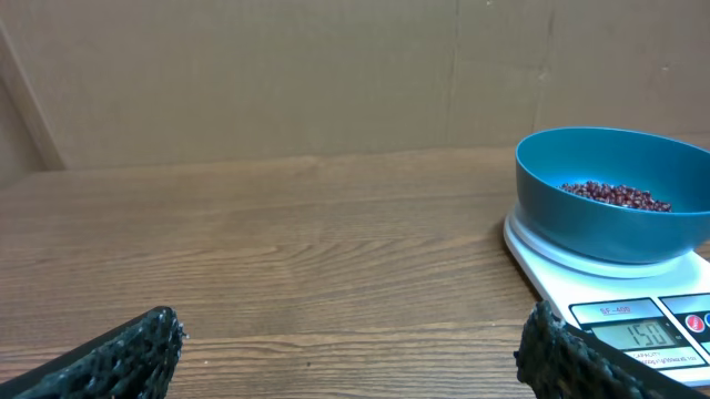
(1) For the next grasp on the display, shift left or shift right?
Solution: right
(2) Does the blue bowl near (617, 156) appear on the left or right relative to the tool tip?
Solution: right
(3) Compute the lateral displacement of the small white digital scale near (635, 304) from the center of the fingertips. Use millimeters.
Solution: right: 220
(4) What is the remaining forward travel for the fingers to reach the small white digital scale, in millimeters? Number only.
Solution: 147
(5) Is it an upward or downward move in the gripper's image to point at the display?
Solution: down
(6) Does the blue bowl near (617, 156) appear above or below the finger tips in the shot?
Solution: above
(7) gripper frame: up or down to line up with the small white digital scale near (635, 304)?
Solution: down
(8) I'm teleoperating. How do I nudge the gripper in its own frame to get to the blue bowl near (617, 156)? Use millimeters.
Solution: right: 272 / down: 51 / forward: 285
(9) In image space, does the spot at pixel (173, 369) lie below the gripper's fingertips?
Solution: yes
